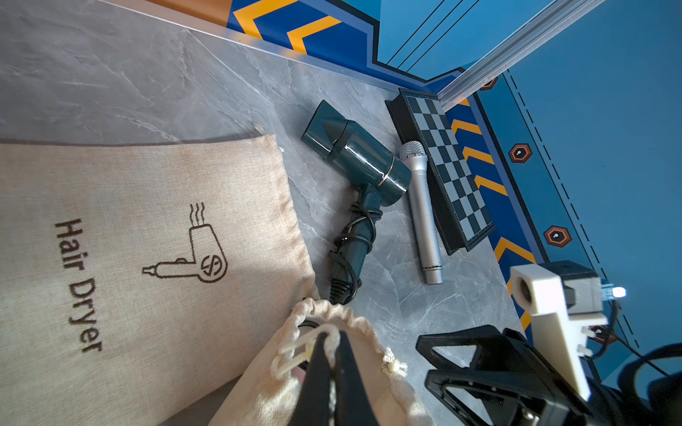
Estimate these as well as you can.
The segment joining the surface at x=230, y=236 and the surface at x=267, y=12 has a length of 30.9 cm.
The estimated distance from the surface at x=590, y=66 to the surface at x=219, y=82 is 69.5 cm.
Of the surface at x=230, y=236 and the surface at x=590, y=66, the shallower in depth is the surface at x=230, y=236.
